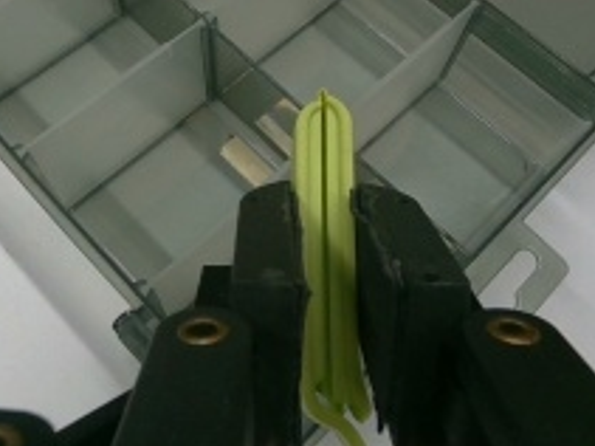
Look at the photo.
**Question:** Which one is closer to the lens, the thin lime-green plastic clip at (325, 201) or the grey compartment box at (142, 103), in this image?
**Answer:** the thin lime-green plastic clip

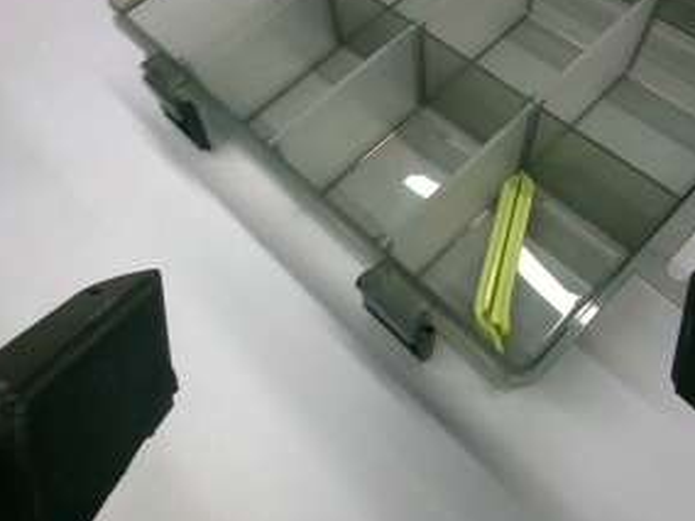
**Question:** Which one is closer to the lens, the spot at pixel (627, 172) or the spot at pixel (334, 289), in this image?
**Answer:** the spot at pixel (627, 172)

